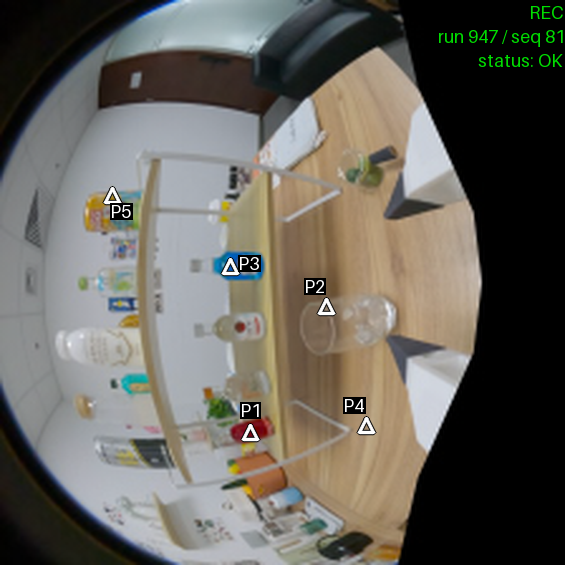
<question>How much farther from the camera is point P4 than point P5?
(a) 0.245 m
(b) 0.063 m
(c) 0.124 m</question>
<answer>(c)</answer>
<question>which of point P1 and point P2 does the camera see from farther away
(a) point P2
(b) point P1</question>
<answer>(b)</answer>
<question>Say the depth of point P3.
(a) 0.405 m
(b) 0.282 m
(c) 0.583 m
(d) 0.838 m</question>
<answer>(b)</answer>
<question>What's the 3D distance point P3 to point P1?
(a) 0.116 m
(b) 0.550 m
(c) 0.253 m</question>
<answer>(c)</answer>
